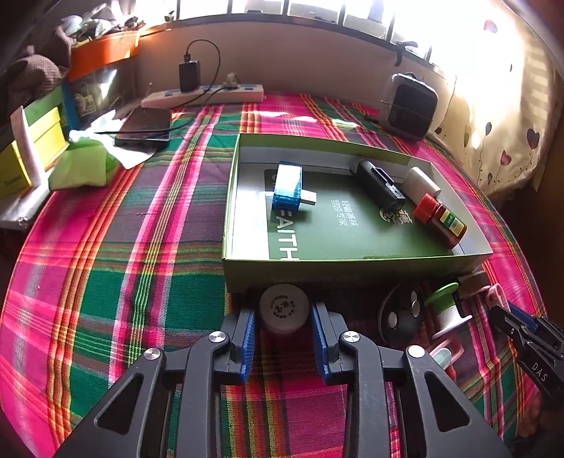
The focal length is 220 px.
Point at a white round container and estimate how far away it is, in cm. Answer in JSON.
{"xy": [284, 308], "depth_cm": 11.5}
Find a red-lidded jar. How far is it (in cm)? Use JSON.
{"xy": [441, 220], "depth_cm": 16.5}
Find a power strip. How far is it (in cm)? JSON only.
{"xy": [204, 97], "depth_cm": 33.8}
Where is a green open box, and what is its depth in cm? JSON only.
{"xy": [353, 262], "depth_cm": 11.0}
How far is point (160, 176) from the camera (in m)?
0.193
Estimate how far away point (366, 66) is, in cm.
40.5
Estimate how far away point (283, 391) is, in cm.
9.6
